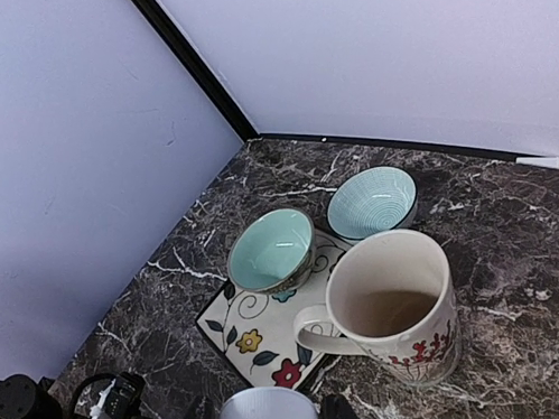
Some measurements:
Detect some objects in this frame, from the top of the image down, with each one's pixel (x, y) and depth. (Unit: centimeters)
1. light blue bowl: [375, 199], 46.6 cm
2. light blue bowl: [276, 253], 49.1 cm
3. white floral mug: [391, 296], 32.5 cm
4. square floral plate: [253, 332], 46.5 cm

